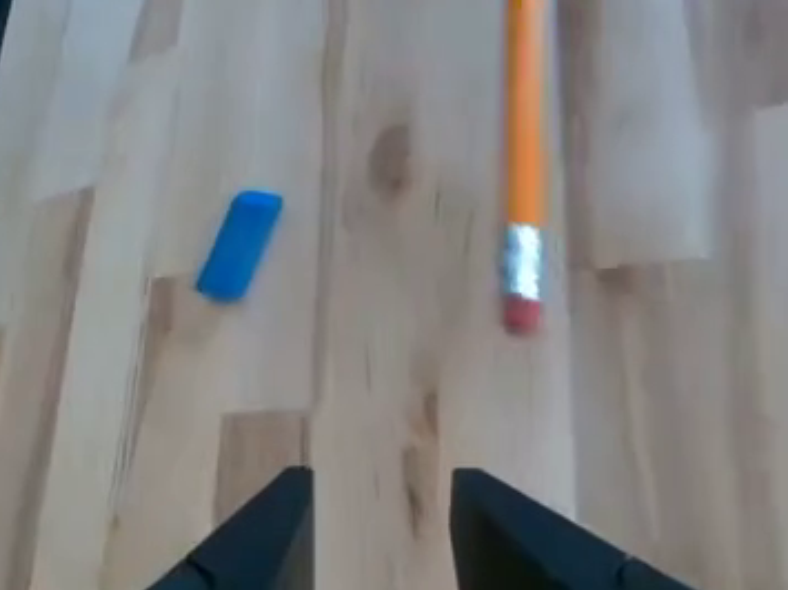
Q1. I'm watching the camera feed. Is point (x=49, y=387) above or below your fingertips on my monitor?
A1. above

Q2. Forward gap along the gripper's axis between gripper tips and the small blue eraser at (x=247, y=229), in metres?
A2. 0.200 metres

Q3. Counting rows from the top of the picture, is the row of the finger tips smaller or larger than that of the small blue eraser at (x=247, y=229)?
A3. larger

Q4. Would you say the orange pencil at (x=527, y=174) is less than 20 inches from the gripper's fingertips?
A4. yes

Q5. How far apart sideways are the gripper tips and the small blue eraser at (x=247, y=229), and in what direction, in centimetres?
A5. left 4.2 centimetres

